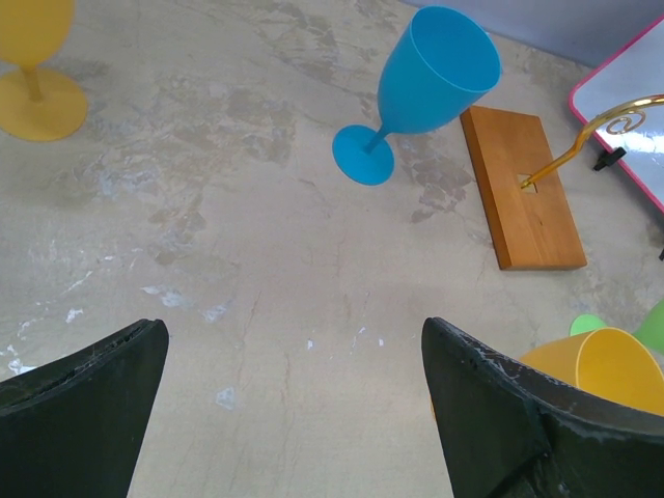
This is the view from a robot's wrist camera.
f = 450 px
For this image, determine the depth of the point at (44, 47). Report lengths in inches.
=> 11.6
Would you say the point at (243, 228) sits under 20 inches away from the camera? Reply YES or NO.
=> YES.
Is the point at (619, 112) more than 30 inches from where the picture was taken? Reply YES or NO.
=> NO.
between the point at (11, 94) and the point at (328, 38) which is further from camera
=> point at (328, 38)
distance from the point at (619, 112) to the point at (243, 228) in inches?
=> 14.3
